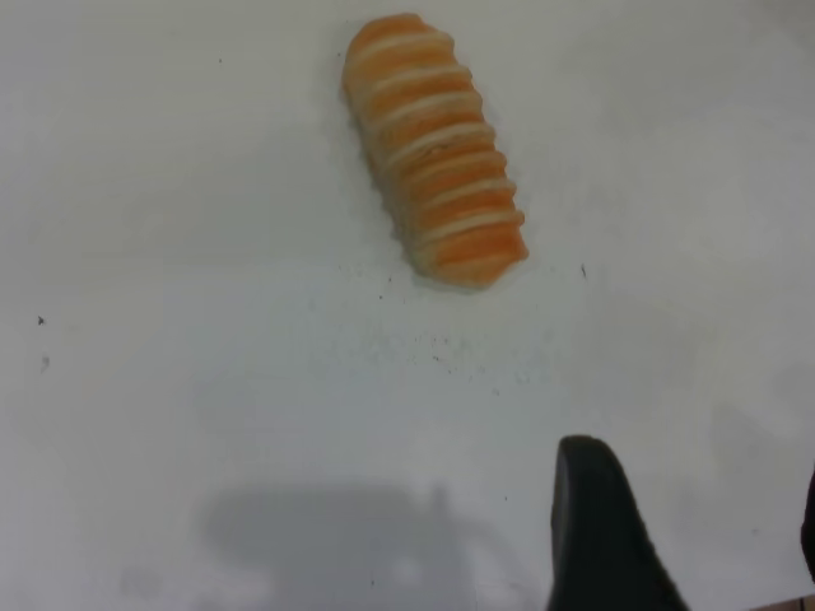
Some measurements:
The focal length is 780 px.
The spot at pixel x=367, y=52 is 3.4 cm above the table.
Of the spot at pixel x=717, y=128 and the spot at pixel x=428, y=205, the spot at pixel x=428, y=205 is higher.
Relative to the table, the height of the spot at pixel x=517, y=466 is 0.0 cm.
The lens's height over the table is 38.5 cm.
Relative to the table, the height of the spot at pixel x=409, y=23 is 3.3 cm.
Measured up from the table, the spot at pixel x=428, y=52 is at 3.5 cm.
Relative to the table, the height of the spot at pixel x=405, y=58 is 3.8 cm.
